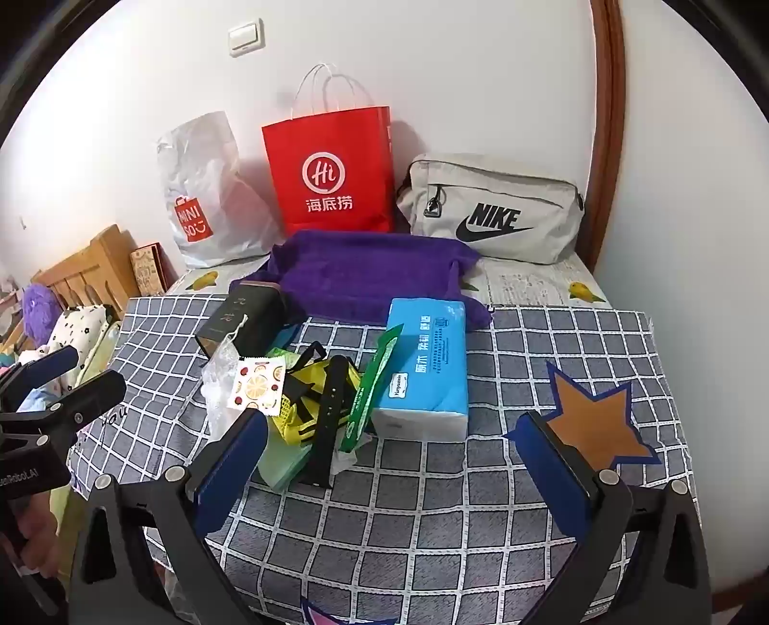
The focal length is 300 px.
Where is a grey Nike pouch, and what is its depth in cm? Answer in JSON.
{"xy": [479, 200], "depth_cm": 48.0}
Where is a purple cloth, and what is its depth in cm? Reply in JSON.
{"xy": [345, 276], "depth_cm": 49.6}
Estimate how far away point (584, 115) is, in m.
0.441
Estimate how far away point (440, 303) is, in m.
0.343
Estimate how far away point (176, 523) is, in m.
0.043
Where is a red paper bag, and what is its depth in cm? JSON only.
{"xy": [329, 161], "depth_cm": 47.8}
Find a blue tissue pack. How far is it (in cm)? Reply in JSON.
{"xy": [420, 400], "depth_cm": 25.1}
